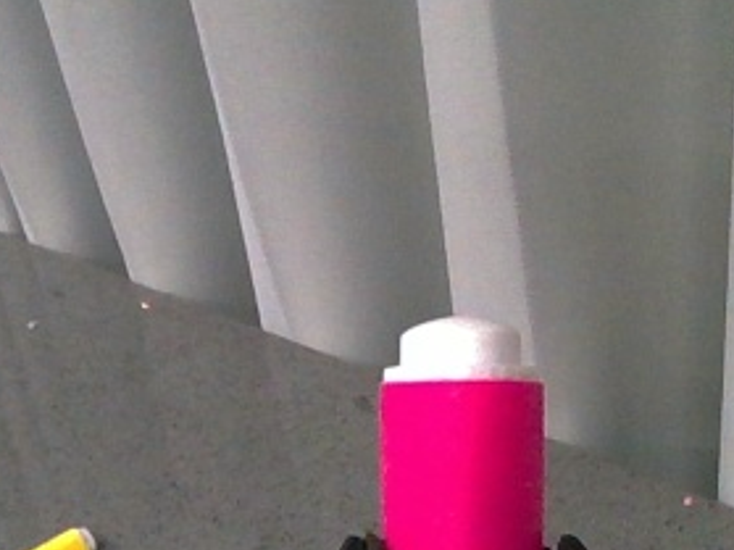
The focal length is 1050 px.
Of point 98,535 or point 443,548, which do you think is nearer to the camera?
point 443,548

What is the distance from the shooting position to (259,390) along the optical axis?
22.33 inches

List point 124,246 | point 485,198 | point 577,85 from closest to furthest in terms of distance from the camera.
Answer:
point 577,85 → point 485,198 → point 124,246

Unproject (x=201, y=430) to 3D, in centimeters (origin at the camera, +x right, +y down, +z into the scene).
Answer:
(-8.6, 8.1, 54.0)

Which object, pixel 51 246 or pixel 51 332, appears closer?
pixel 51 332

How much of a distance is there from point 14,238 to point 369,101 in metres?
0.422

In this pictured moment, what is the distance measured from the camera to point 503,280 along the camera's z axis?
473mm

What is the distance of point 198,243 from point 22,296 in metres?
0.148

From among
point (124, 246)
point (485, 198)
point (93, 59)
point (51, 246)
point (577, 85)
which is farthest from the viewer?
point (51, 246)

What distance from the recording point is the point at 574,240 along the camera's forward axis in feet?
1.496

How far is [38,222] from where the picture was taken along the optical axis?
79.0 cm

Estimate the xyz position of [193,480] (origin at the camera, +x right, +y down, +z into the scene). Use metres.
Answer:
(-0.084, 0.100, 0.501)

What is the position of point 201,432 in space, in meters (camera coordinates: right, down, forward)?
(-0.086, 0.082, 0.538)

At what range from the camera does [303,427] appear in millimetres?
529

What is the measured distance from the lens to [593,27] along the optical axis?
0.414 m

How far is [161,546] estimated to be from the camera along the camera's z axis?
1.510 ft

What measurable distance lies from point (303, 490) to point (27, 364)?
0.237 meters

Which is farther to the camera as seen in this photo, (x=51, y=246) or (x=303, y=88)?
(x=51, y=246)

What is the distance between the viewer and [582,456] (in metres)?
0.474

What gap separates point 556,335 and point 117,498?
0.727 ft

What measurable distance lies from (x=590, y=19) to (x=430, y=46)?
0.069 meters

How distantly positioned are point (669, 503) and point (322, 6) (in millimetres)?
274

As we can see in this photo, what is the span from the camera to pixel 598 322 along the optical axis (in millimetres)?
474
